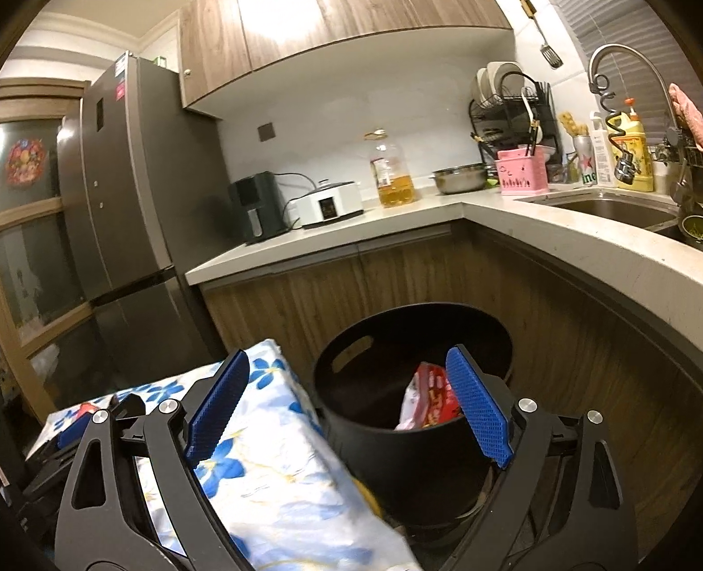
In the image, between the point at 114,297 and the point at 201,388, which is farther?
the point at 114,297

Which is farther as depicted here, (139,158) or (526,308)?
(139,158)

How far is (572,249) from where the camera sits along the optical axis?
9.85 inches

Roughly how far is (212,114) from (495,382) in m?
1.532

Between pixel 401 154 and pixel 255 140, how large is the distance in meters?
0.768

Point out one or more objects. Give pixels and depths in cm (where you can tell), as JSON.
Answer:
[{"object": "sink", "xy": [618, 208]}, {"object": "tall fridge", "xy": [127, 195], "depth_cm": 66.2}, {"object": "steel bowl", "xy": [458, 177], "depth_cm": 99.1}, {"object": "round black bin", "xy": [403, 466], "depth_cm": 20.2}, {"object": "L-shaped counter", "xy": [484, 208], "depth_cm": 54.1}, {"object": "oil bottle", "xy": [392, 172], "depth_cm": 102.9}]

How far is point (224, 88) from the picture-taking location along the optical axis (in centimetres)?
83.7

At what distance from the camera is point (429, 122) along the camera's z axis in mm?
1122

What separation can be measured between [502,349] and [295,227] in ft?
3.684

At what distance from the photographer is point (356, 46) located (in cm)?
78.9

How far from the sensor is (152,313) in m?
0.812

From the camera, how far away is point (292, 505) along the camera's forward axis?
195 millimetres

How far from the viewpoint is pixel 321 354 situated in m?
0.321

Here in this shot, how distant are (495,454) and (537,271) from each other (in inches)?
18.08

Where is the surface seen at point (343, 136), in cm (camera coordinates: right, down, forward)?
(-3.9, -72.7, 118.3)

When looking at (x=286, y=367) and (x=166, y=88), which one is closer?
(x=286, y=367)

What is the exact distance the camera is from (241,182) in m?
1.068

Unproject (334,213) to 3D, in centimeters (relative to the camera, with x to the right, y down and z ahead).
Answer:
(-6.4, -27.1, 100.2)
